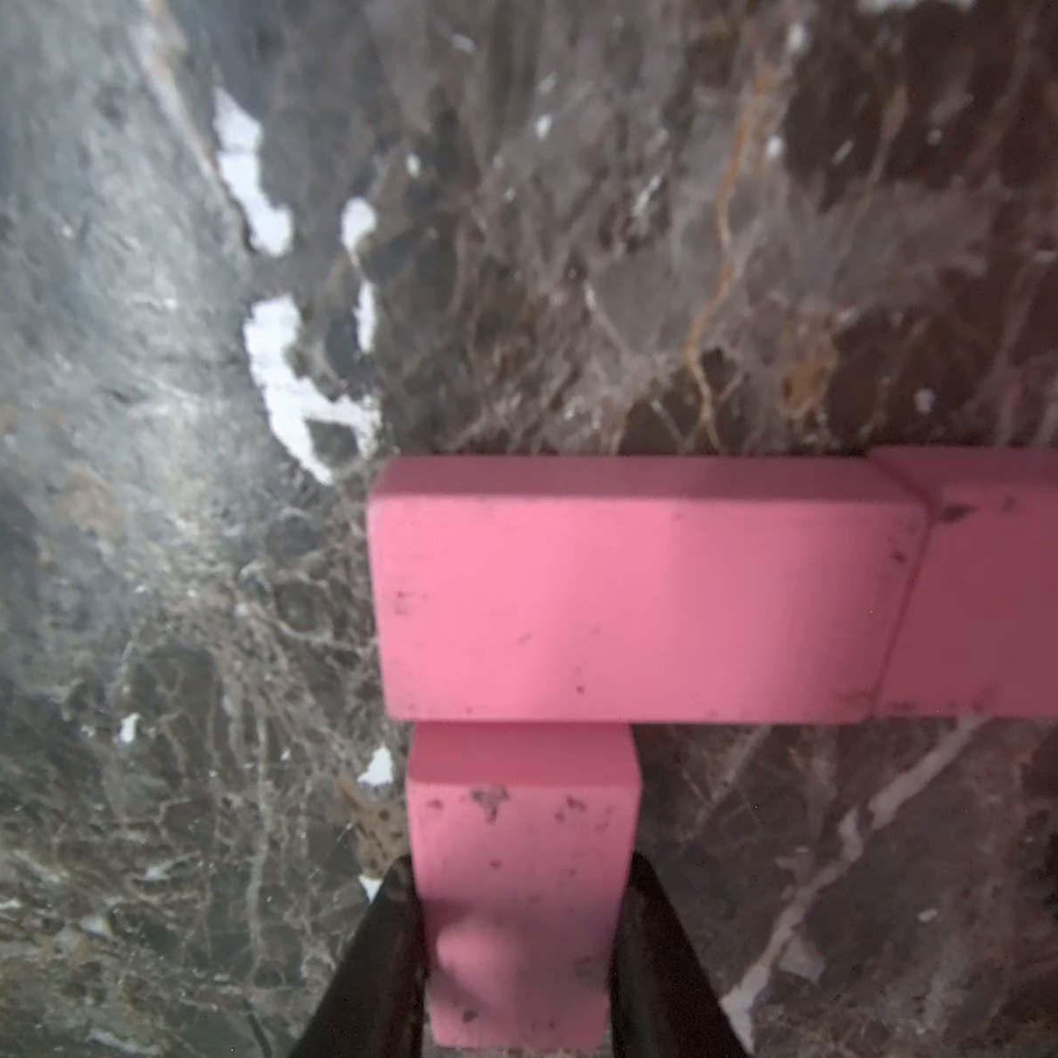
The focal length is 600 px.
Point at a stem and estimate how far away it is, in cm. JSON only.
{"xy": [643, 587], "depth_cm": 6.7}
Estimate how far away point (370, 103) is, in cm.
6.2
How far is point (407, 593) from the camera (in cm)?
6.7
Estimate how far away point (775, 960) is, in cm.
11.7
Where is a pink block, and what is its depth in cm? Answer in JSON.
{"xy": [524, 825], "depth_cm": 7.5}
